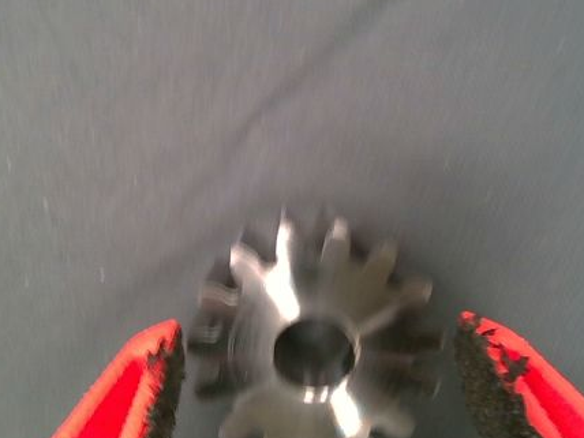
How far apart, point to point, are the larger gear located at (291, 289) and point (62, 255)? A rough figure will do.
0.06 meters
What's the distance to point (504, 109) from the camera position? A rough figure will do.
0.13 meters
Compared with the larger gear located at (291, 289), is point (216, 105) farther from the camera?
Yep
Distance of point (358, 164) from the lens? A rough figure will do.
0.13 meters
Does point (62, 255) lie beyond 0.2 meters of the camera?
Nope
Point (228, 324) is how far from the camera? A rough figure will do.
0.11 meters
Which is nearer in depth, point (210, 326) or point (107, 389)?
Point (107, 389)
I need the actual distance from point (504, 109) to point (216, 105), not the on-screen one. A rough figure will do.
0.07 meters
